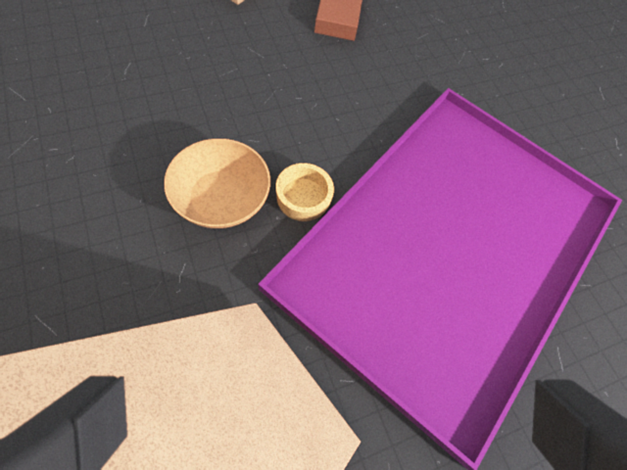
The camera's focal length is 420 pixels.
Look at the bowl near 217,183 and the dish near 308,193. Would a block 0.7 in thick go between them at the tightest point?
no

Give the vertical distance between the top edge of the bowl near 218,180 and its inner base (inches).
1.0 in

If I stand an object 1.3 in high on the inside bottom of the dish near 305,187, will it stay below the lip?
no

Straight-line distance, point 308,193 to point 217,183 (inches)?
3.4 in

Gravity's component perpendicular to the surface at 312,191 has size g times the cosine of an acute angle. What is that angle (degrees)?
0 degrees

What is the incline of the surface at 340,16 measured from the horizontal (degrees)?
0 degrees

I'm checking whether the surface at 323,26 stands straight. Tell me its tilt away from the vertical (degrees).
0 degrees

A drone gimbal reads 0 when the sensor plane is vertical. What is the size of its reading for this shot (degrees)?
63 degrees

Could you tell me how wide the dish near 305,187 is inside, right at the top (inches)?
1.7 in

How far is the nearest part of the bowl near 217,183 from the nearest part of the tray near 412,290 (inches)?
1.8 in

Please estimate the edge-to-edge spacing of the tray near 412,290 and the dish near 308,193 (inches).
0.2 in

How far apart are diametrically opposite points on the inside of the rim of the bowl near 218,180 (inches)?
3.5 in

